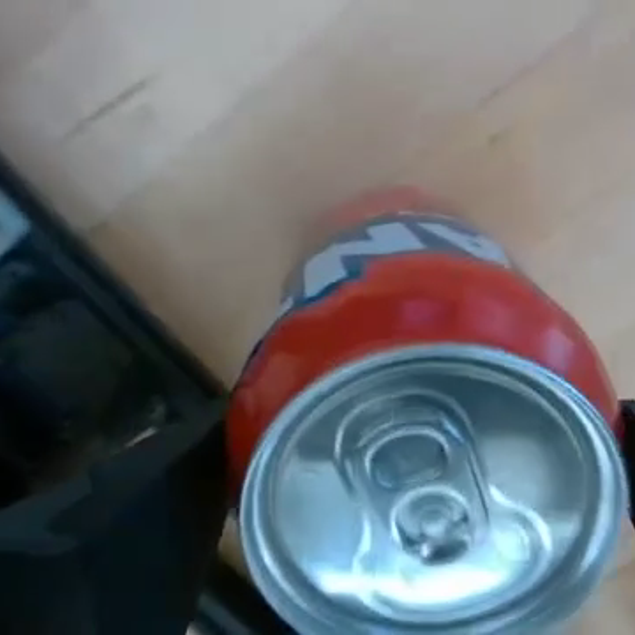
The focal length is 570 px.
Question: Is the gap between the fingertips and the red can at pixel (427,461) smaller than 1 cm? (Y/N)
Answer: N

